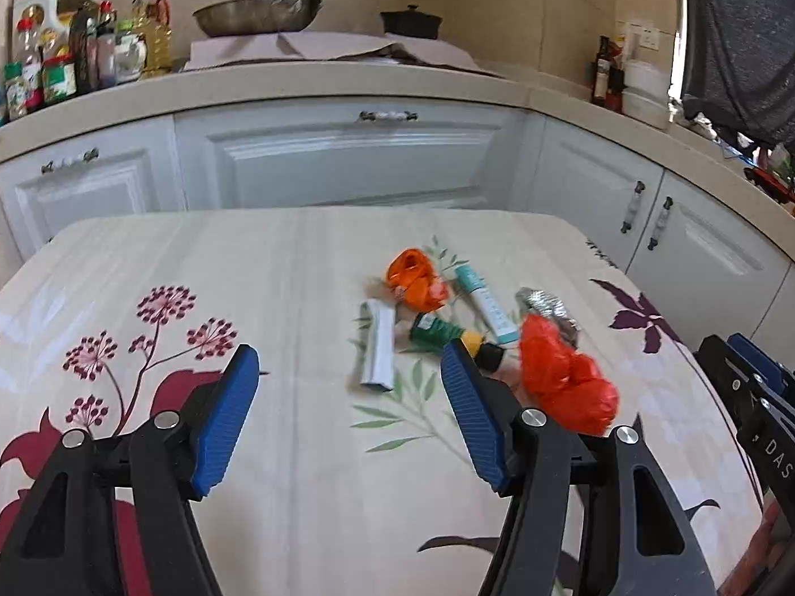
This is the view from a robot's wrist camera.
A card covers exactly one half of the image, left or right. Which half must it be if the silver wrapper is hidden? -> right
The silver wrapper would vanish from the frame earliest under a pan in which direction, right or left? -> left
